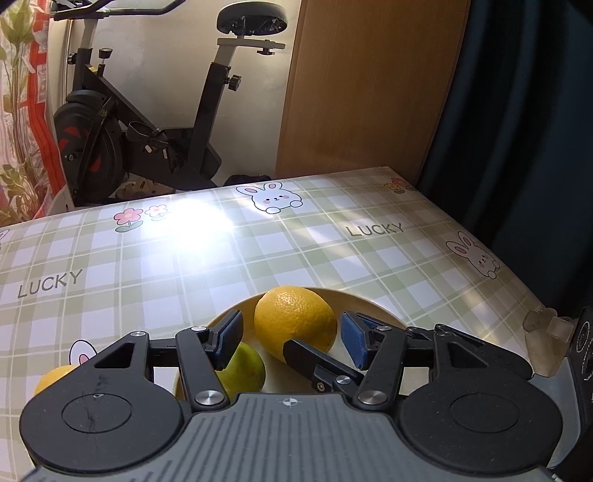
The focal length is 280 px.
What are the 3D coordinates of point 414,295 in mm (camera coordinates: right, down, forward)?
(130, 47, 270)

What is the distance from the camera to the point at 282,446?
0.045 metres

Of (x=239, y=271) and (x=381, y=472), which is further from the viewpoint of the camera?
(x=239, y=271)

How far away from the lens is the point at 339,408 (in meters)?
0.057

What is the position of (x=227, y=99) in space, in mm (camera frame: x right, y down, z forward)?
(-270, -646, 1045)

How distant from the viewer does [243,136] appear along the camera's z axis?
118.1cm

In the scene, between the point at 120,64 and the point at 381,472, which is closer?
the point at 381,472

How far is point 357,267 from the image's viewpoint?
29.1 centimetres

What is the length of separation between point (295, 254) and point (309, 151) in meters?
0.311

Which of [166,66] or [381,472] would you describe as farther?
[166,66]

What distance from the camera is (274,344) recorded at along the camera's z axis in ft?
0.566

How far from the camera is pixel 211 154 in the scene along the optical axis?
88.9cm

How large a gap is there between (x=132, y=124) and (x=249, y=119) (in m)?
0.625

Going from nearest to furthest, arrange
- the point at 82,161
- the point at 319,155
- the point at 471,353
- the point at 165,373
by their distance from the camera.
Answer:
the point at 471,353, the point at 165,373, the point at 319,155, the point at 82,161

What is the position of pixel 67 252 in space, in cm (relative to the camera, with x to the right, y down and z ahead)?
(-25.5, 0.2, 24.2)

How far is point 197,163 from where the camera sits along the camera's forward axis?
0.873 meters

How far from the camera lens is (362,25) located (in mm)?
348

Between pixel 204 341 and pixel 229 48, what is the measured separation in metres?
0.818

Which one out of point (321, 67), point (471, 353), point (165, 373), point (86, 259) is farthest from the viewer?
point (321, 67)

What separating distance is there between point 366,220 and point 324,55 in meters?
0.302

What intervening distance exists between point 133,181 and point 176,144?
1.089 feet

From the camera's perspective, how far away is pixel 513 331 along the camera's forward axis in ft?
0.790

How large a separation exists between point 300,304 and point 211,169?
33.93 inches
